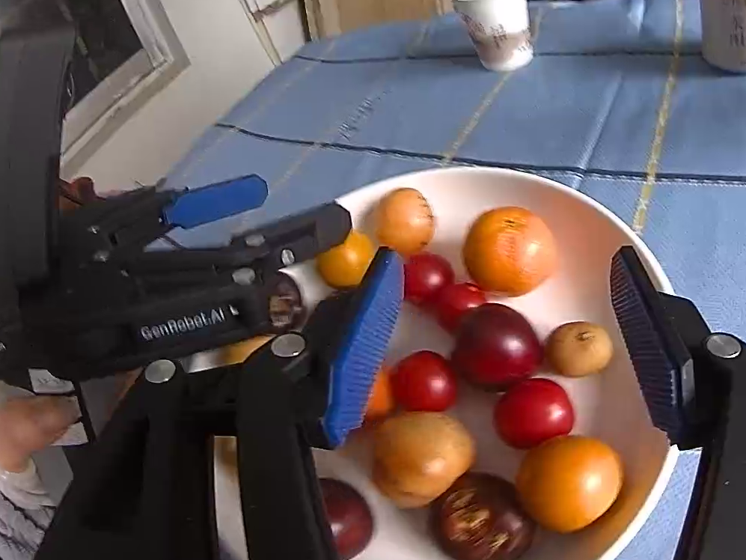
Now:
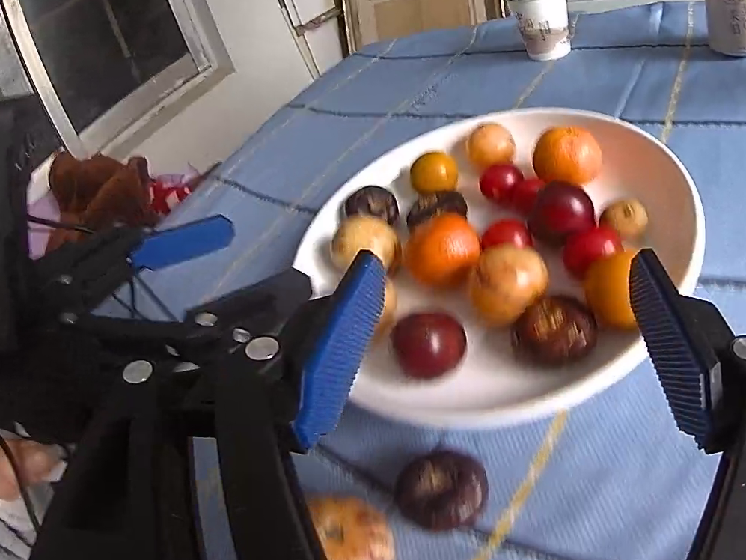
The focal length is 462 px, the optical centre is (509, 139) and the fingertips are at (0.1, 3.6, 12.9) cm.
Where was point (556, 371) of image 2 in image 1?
out of view
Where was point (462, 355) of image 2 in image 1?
[368, 537]
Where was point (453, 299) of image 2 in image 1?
[352, 461]
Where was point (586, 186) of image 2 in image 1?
[532, 298]
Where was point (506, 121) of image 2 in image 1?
[436, 182]
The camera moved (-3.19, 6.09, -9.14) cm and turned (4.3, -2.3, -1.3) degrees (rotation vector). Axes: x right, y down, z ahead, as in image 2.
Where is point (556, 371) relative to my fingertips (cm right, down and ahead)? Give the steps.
Same point in image 1: out of view, so can't triangulate
Depth by eye: about 20.2 cm
Right of the camera: about 2.3 cm
Down from the camera: about 11.2 cm
Offset = (right, down, depth) - fingertips = (2.3, 11.2, 20.2) - (0.1, 3.6, 12.9) = (2.2, 7.6, 7.3) cm
Between the fingers? no
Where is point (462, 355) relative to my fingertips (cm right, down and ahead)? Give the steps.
Same point in image 1: (368, 537)
Lens distortion: too large to triangulate
Depth by eye: about 20.8 cm
Right of the camera: about -2.3 cm
Down from the camera: about 10.6 cm
Offset = (right, down, depth) - fingertips = (-2.3, 10.6, 20.8) - (0.1, 3.6, 12.9) = (-2.4, 7.0, 7.9) cm
Between the fingers? no
